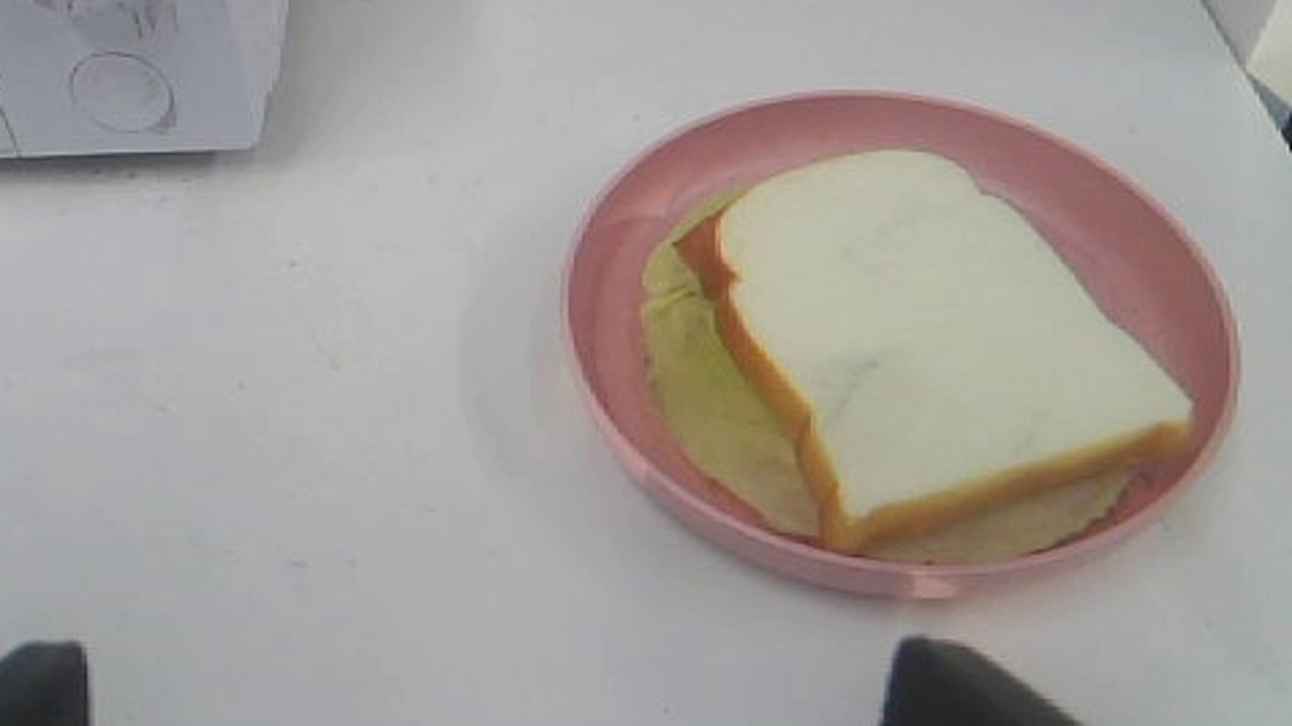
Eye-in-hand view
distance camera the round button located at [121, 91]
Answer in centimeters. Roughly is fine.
Approximately 50 cm.

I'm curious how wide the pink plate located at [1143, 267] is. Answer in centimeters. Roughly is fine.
Approximately 20 cm.

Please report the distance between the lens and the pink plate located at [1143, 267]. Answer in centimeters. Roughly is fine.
Approximately 45 cm.

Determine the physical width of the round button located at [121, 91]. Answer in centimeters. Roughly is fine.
Approximately 4 cm.

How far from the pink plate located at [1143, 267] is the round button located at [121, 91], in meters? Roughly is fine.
Approximately 0.36 m.

